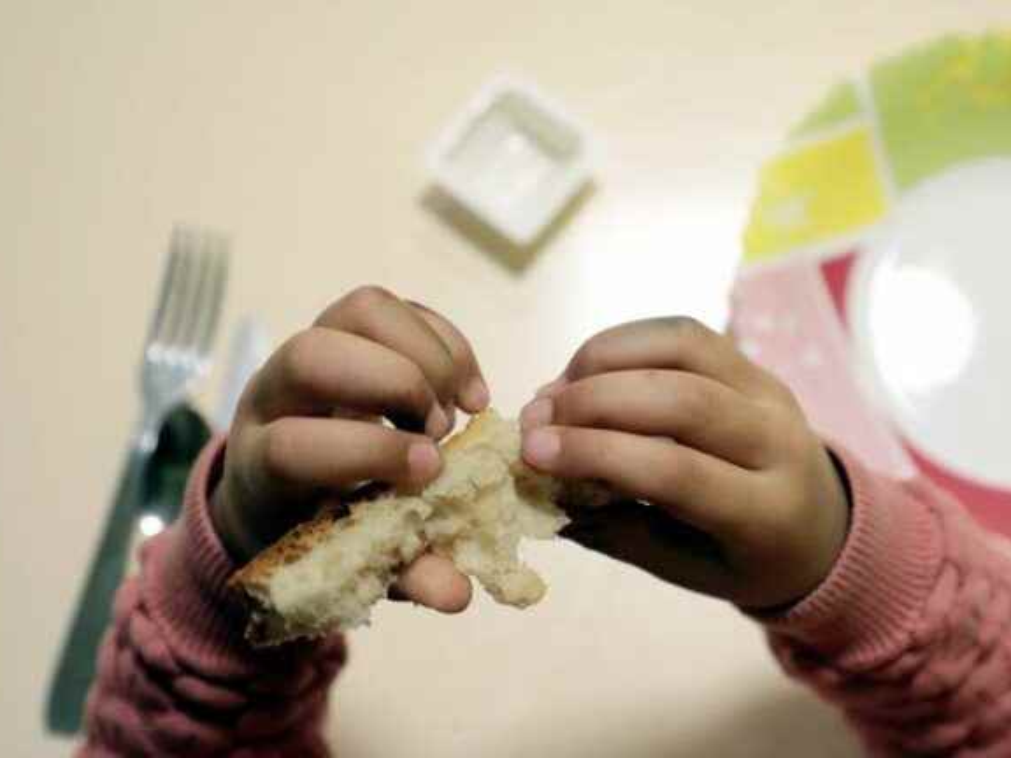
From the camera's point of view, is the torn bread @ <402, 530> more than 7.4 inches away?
Yep

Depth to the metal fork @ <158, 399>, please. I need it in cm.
~63.9 centimeters

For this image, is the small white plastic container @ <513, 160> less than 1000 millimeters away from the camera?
Yep

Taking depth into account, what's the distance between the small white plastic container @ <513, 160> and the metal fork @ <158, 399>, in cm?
~15.9 centimeters

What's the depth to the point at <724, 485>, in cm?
~46.0 centimeters

